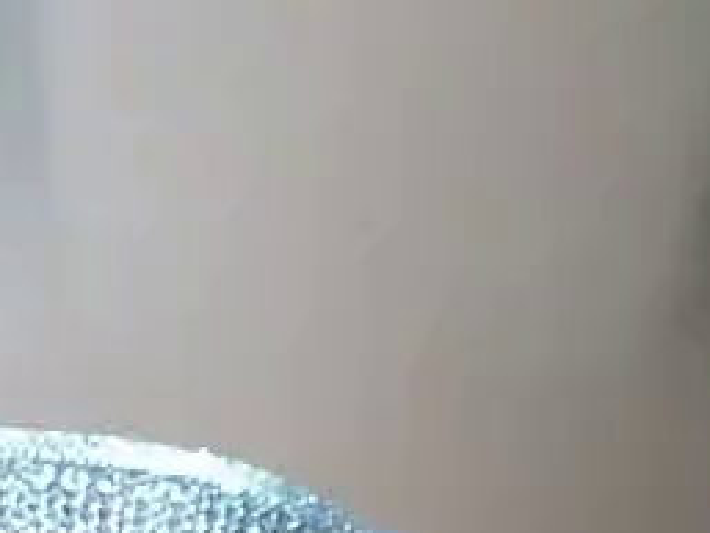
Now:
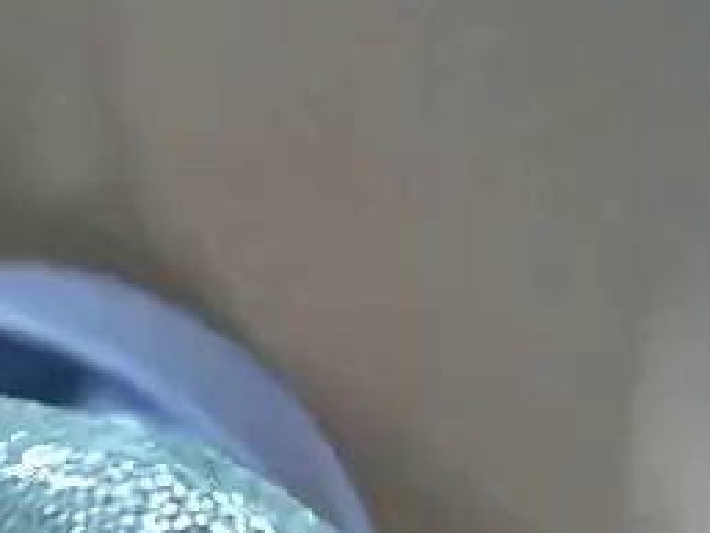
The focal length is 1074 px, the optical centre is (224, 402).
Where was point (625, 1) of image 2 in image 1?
out of view
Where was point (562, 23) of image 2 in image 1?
out of view
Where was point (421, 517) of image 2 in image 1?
out of view
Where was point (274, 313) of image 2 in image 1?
out of view
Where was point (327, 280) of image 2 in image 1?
out of view
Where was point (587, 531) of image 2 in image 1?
out of view
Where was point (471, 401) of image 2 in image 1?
out of view
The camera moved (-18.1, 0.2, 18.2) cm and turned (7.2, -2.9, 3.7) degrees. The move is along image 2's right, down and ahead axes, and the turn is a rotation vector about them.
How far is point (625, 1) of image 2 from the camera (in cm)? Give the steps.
In image 1: out of view, so can't triangulate
Depth ≈ 16.4 cm
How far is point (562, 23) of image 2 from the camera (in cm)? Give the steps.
In image 1: out of view, so can't triangulate
Depth ≈ 16.7 cm
